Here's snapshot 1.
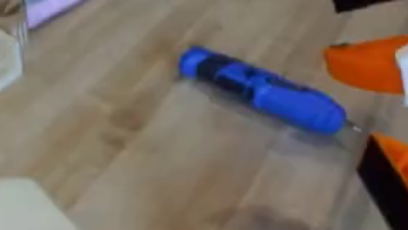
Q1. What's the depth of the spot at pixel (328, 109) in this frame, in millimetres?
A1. The depth is 614 millimetres.

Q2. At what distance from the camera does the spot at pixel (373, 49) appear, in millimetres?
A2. 332 millimetres.

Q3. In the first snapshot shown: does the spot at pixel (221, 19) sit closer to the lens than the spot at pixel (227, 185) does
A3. nope

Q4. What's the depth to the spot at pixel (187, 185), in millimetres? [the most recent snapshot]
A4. Looks like 549 millimetres.

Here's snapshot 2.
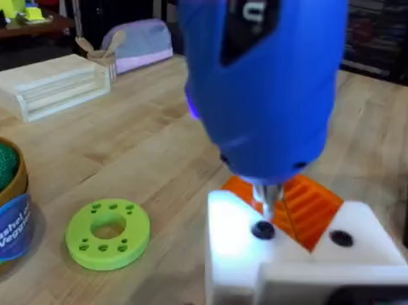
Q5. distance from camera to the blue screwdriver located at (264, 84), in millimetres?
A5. Roughly 79 millimetres from the viewpoint.

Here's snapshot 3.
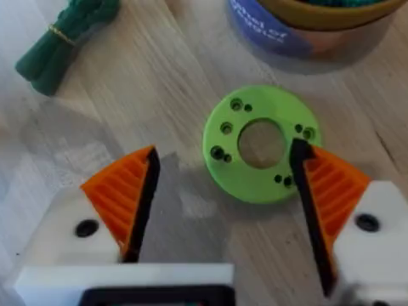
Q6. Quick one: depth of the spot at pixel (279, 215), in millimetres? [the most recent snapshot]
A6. The depth is 240 millimetres.

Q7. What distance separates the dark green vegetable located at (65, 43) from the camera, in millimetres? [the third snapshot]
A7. It's roughly 245 millimetres from the lens.

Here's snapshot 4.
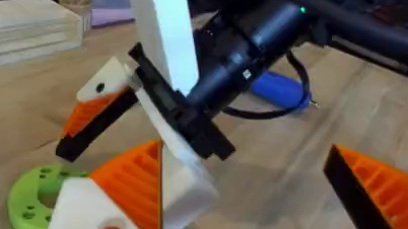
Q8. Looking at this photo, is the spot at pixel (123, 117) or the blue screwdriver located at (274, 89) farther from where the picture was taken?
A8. The blue screwdriver located at (274, 89).

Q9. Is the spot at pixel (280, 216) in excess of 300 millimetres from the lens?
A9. yep

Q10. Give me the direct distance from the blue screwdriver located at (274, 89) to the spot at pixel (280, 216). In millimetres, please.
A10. approx 246 millimetres

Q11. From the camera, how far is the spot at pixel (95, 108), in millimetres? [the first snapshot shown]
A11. About 608 millimetres from the camera.

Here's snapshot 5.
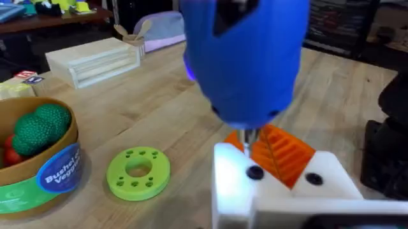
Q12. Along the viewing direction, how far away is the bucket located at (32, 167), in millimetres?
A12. Roughly 236 millimetres from the viewpoint.

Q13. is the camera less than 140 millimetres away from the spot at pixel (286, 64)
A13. yep

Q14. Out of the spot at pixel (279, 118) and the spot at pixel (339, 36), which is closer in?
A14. The spot at pixel (279, 118), it seems.

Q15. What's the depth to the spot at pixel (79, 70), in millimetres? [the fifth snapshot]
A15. Approximately 525 millimetres.

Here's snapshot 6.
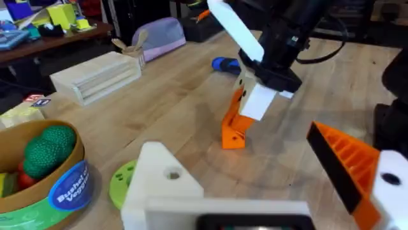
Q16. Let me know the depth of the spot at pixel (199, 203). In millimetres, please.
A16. Looks like 85 millimetres.

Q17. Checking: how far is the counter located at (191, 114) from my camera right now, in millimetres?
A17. The camera is 495 millimetres from the counter located at (191, 114).

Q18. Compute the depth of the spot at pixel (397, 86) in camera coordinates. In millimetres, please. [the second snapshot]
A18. I'd say 819 millimetres.

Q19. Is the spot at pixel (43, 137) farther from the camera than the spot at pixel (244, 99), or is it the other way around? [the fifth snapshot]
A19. The spot at pixel (43, 137), I'd say.

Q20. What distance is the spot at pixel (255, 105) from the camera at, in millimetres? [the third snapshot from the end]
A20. Approximately 605 millimetres.

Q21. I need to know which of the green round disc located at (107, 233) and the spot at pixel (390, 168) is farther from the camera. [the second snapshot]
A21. The spot at pixel (390, 168).

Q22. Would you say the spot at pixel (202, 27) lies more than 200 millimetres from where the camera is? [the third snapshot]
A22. yep

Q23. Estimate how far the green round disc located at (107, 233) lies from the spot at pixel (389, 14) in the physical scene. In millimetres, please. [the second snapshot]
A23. Around 1852 millimetres, point to point.

